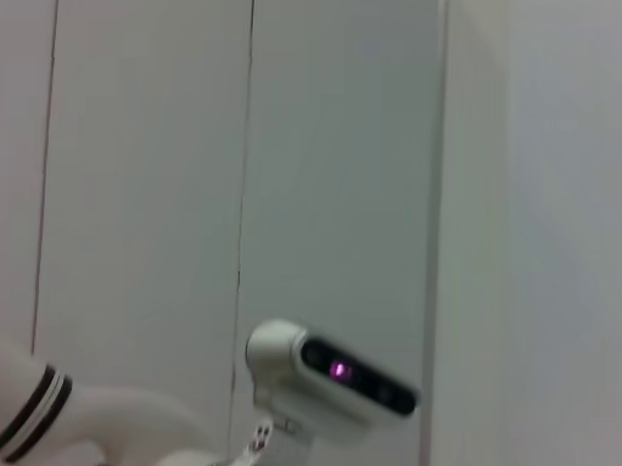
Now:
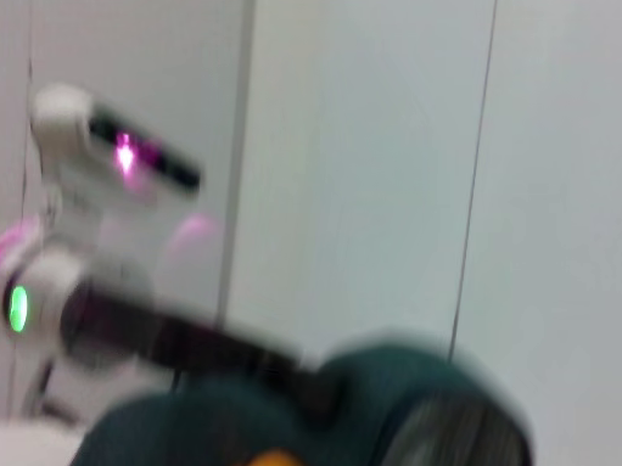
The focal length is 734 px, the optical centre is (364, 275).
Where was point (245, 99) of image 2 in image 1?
[438, 278]
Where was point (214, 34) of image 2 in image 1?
[405, 219]
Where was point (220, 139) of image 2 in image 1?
[416, 320]
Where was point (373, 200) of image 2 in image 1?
[587, 390]
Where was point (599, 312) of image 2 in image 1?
out of view
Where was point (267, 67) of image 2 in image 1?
[458, 247]
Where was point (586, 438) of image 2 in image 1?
out of view
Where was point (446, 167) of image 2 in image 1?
out of view
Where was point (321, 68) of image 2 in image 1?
[515, 246]
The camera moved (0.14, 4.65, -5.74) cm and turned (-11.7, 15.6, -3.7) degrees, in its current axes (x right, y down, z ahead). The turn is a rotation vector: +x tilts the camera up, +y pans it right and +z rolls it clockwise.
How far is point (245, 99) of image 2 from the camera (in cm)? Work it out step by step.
Match in image 1: (438, 278)
Lens distortion: small
With the camera's turn undone = (438, 278) rotated by (11.7, -15.6, 3.7) degrees = (240, 123)
Disparity in y = 123 - 99 = 24 px
Pixels from centre = 123 - 275 = -152 px
Depth = (focal length * move down - pixels from centre * move ahead) / disparity = (734 * 4.65 - (-152) * (-5.74)) / 24 = (3413.1 - 872.48) / 24 = 2540.62 / 24 = 105.9 cm
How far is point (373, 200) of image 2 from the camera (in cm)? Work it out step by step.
Match in image 1: (587, 390)
Lens distortion: small
With the camera's turn undone = (587, 390) rotated by (11.7, -15.6, 3.7) degrees = (376, 244)
Disparity in y = 244 - 200 = 44 px
Pixels from centre = 244 - 275 = -31 px
Depth = (focal length * move down - pixels from centre * move ahead) / disparity = (734 * 4.65 - (-31) * (-5.74)) / 44 = (3413.1 - 177.94) / 44 = 3235.16 / 44 = 73.5 cm
